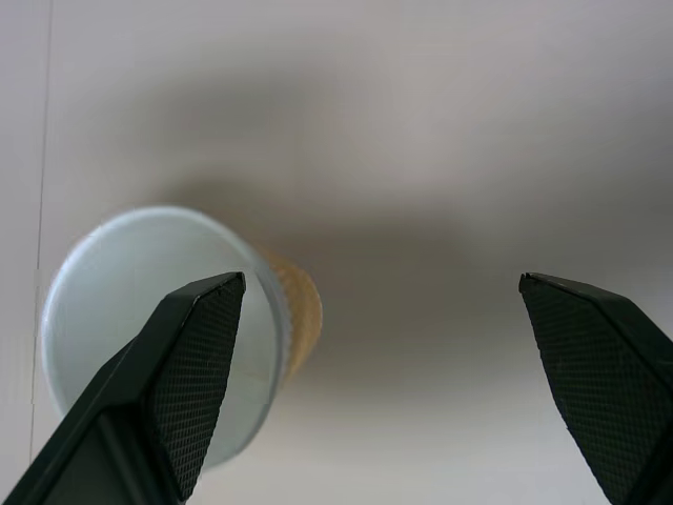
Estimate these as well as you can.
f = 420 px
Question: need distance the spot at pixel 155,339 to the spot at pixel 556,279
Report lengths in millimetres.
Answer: 84 mm

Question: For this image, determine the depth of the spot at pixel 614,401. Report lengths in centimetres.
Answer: 6.8 cm

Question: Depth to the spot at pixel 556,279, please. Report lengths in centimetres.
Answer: 9.2 cm

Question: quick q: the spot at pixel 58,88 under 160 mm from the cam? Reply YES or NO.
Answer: NO

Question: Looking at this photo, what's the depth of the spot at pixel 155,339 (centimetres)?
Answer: 6.6 cm

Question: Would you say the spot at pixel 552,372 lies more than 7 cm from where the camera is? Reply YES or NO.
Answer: YES

